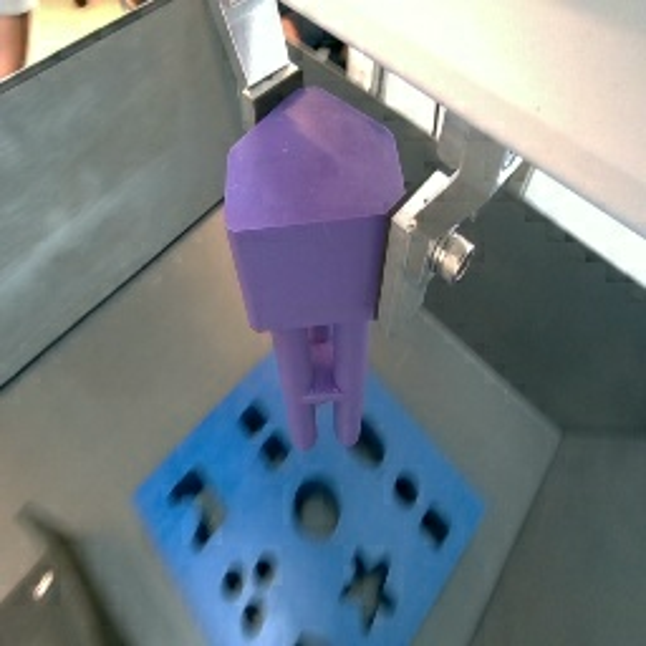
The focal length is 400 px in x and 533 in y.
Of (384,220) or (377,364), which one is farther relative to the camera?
(377,364)

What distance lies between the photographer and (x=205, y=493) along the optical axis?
391 mm

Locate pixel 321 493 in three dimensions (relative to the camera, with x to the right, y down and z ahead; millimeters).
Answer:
(6, 127, 389)

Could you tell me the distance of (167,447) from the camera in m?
0.42

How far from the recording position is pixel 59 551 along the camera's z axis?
32.7 cm

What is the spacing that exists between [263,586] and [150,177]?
40.7 cm

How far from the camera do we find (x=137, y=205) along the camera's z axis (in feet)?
1.69

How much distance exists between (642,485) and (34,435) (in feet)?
1.96

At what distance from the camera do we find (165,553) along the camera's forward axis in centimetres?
33.3

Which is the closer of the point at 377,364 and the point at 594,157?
the point at 594,157

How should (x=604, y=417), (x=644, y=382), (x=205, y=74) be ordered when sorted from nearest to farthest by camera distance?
(x=644, y=382) → (x=604, y=417) → (x=205, y=74)

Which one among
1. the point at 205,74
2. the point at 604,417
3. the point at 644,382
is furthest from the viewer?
the point at 205,74

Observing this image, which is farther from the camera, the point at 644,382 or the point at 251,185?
the point at 644,382

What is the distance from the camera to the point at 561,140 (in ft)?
0.21

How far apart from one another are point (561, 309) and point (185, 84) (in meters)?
0.50

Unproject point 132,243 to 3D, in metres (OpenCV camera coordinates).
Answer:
(-0.242, -0.079, 0.517)

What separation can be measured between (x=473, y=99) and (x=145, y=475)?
1.397 ft

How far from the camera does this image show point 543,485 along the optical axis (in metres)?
0.41

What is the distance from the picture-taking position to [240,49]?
127 mm

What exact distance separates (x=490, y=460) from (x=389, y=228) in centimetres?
37.5

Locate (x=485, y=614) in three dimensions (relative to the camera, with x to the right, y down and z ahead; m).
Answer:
(0.156, 0.201, 0.358)

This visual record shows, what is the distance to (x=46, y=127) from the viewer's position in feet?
1.47

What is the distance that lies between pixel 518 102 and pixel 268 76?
0.09m
